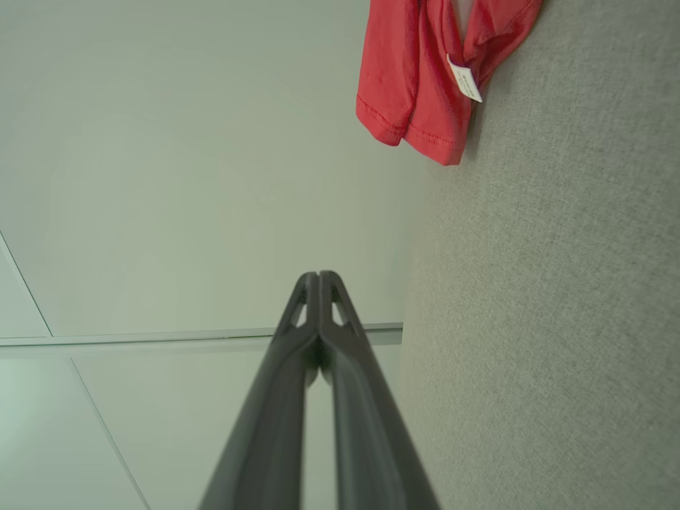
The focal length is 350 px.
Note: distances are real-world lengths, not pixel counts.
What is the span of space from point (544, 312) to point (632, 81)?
0.347ft

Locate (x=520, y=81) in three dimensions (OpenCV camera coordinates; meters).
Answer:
(0.091, -0.088, 0.182)

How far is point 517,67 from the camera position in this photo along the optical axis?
7.22 inches

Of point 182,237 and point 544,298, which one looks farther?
point 182,237

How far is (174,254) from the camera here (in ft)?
1.832

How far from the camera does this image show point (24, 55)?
416 mm

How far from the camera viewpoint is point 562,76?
6.20 inches

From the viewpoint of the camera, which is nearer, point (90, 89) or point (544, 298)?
point (544, 298)

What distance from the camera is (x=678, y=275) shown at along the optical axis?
0.123m

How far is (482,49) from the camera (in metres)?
0.195

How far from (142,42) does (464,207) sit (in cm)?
46.7

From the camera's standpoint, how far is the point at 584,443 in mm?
169

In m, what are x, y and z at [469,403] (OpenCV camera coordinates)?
(0.095, 0.109, 0.265)

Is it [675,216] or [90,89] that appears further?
[90,89]

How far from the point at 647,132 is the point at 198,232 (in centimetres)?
53.6

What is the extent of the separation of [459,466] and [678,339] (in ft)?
0.735

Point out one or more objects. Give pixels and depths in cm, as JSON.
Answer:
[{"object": "worktop", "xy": [598, 319], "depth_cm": 15.5}]

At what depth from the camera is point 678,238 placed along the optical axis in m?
0.122
